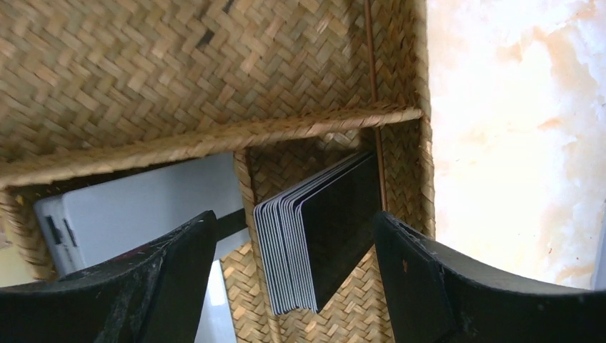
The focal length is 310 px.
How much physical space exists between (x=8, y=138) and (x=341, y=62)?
18.0 centimetres

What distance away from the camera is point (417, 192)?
15.8cm

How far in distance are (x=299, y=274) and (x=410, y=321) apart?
51 millimetres

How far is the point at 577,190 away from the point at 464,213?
97mm

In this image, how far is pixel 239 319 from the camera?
0.20m

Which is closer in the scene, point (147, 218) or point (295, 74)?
point (147, 218)

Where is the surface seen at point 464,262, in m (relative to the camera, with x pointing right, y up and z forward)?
(0.045, -0.025, 0.087)

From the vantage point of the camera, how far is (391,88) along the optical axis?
0.17 m

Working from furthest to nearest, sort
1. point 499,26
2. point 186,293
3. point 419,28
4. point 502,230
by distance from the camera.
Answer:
point 502,230, point 499,26, point 419,28, point 186,293

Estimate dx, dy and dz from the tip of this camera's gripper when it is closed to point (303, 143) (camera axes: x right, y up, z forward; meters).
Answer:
(0.004, 0.038, 0.038)

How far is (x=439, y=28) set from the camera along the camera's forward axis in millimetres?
190

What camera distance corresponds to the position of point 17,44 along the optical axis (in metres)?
0.15

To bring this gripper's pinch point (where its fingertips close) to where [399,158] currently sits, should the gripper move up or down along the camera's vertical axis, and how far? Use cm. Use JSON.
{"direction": "up", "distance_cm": 2.9}

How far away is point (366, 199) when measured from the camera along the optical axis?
173 millimetres

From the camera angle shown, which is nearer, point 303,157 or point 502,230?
point 303,157

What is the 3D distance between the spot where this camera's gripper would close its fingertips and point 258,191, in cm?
4.6

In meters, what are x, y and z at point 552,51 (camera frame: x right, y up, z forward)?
(0.168, 0.083, 0.206)

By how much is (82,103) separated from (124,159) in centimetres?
6.7

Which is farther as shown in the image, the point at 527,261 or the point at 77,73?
the point at 527,261

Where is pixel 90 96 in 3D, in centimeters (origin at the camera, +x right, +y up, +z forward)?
(-10.9, 4.0, 15.7)

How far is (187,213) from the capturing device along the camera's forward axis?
153 mm

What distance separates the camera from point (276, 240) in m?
0.13

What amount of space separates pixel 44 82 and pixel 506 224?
30.6 centimetres

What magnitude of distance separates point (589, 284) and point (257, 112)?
0.31 meters

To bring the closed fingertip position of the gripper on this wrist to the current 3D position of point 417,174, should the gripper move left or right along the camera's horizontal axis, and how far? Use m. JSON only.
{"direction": "right", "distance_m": 0.062}

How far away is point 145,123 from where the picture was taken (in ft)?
0.54

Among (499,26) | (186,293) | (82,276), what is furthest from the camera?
(499,26)
